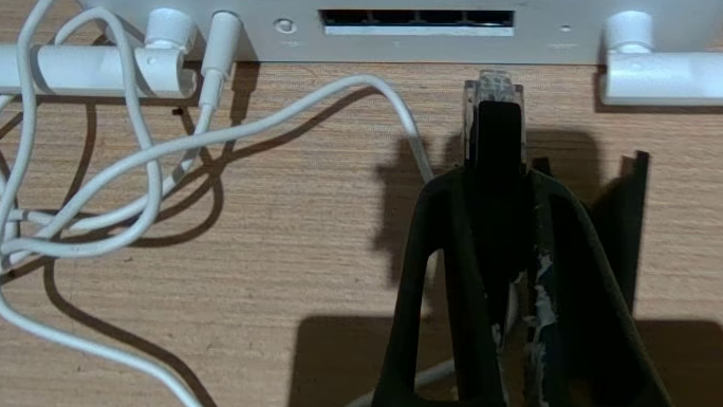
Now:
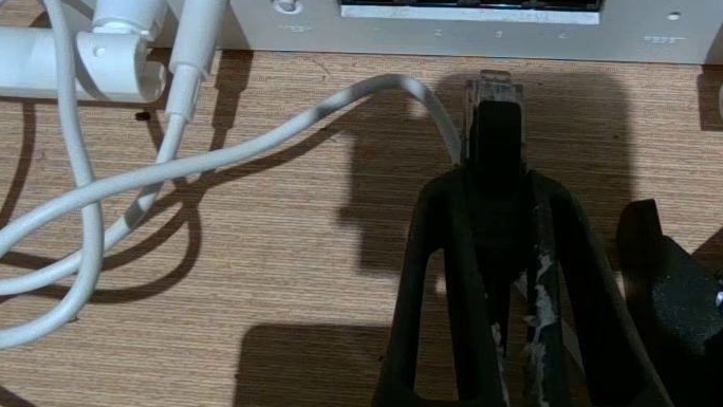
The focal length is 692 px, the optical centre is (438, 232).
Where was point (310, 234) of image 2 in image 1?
[304, 194]
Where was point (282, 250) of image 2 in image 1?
[284, 206]
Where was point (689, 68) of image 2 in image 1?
[586, 67]
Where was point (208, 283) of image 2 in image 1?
[229, 231]
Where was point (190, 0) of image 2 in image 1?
[215, 24]
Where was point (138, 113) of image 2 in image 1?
[174, 109]
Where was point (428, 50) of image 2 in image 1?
[390, 58]
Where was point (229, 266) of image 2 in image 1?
[244, 219]
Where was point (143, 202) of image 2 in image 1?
[184, 165]
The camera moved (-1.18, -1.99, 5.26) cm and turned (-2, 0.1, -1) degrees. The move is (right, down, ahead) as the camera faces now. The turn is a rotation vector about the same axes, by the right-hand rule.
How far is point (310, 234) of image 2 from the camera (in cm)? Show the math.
Match in image 1: (304, 194)
Lens distortion: small
Corrected for the turn = (304, 194) rotated by (2, -0.1, 1) degrees = (303, 167)
Disparity in y = 167 − 234 = -67 px
Pixels from centre = 167 − 232 = -65 px
Depth = (focal length × move down − pixels from centre × move ahead) ÷ disparity = (692 × (-1.99) − (-65) × 5.26) ÷ (-67) = (-1377.08 − (-341.9)) ÷ (-67) = -1035.18 ÷ (-67) = 15.5 cm
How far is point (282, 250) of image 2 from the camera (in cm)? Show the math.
Match in image 1: (284, 206)
Lens distortion: small
Corrected for the turn = (284, 206) rotated by (2, -0.1, 1) degrees = (283, 179)
Disparity in y = 179 − 250 = -71 px
Pixels from centre = 179 − 232 = -53 px
Depth = (focal length × move down − pixels from centre × move ahead) ÷ disparity = (692 × (-1.99) − (-53) × 5.26) ÷ (-71) = (-1377.08 − (-278.78)) ÷ (-71) = -1098.3 ÷ (-71) = 15.5 cm
